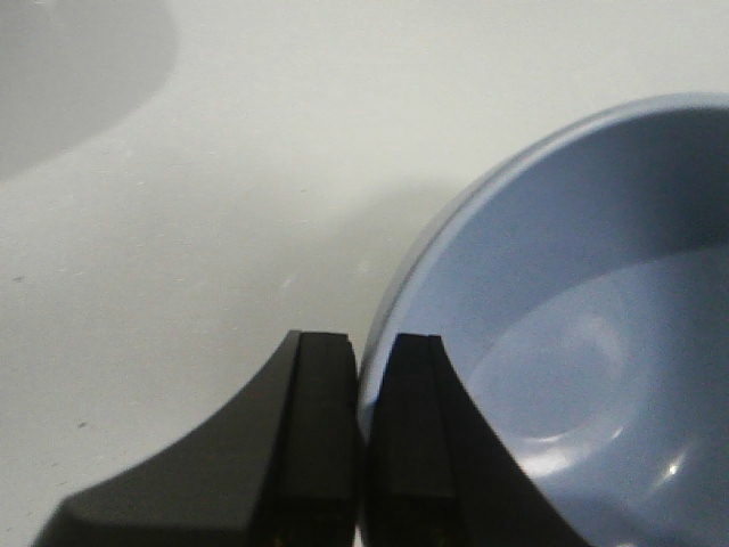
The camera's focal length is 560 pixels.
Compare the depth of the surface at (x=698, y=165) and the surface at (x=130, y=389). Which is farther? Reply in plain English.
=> Out of the surface at (x=698, y=165) and the surface at (x=130, y=389), the one further from the camera is the surface at (x=130, y=389).
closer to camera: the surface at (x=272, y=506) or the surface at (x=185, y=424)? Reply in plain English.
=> Comparing the surface at (x=272, y=506) and the surface at (x=185, y=424), the smaller distance from the camera belongs to the surface at (x=272, y=506).
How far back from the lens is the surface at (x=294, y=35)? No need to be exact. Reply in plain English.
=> The distance from the camera to the surface at (x=294, y=35) is 307 millimetres.
